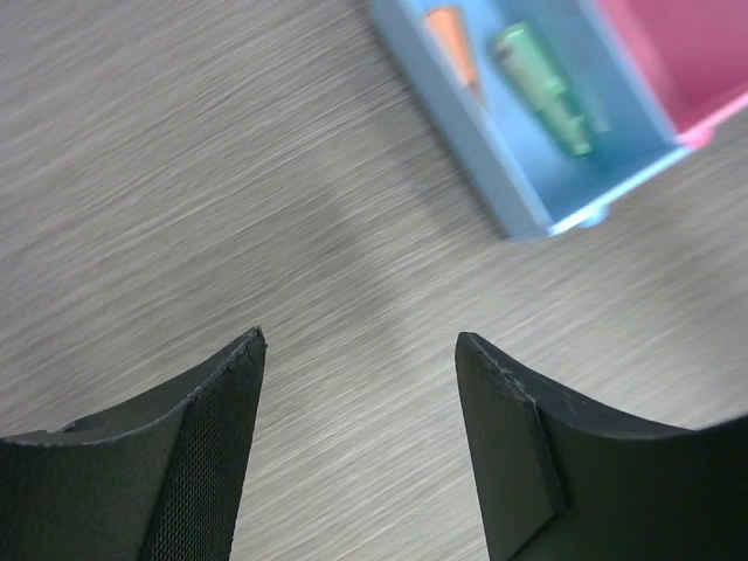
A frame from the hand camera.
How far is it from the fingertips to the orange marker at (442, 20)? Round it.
21 centimetres
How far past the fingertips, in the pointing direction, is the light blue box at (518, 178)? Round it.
9 centimetres
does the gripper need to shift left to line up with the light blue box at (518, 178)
nope
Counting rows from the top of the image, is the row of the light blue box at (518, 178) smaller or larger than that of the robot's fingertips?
smaller
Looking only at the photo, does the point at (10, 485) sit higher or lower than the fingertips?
lower
